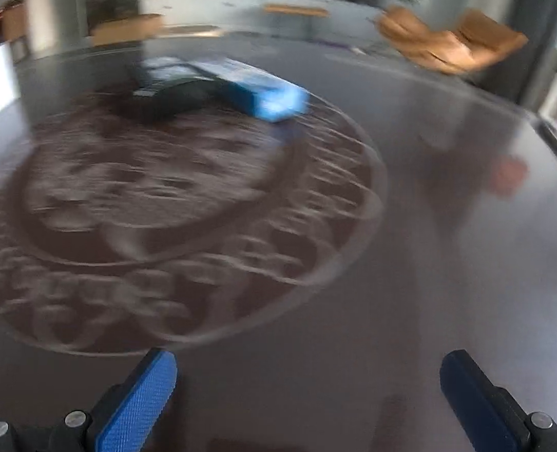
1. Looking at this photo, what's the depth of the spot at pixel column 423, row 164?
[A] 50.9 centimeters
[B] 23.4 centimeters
B
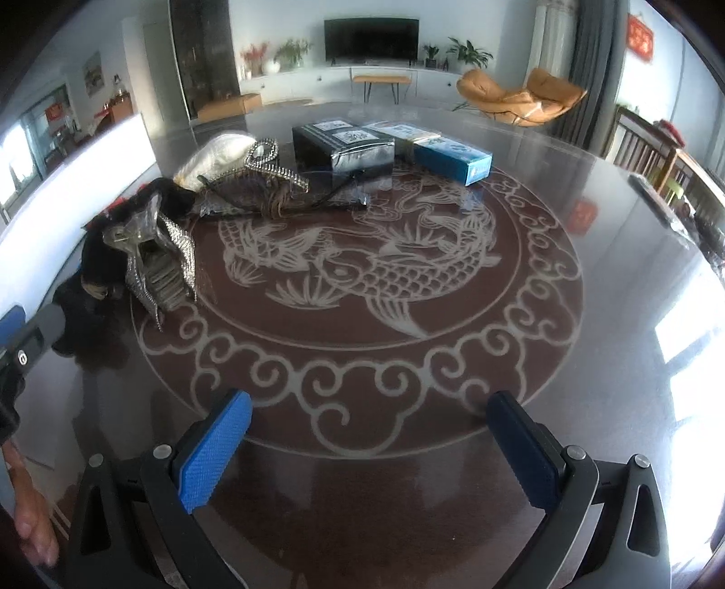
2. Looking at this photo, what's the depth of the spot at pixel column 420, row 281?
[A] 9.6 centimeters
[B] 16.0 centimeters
B
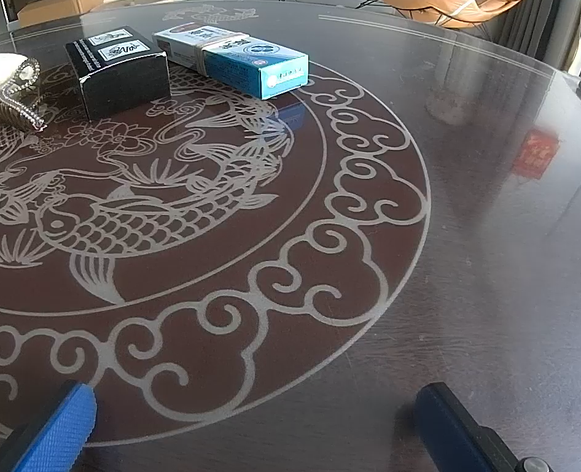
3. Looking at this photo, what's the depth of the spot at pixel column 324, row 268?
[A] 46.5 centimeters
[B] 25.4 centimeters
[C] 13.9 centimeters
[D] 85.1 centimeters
C
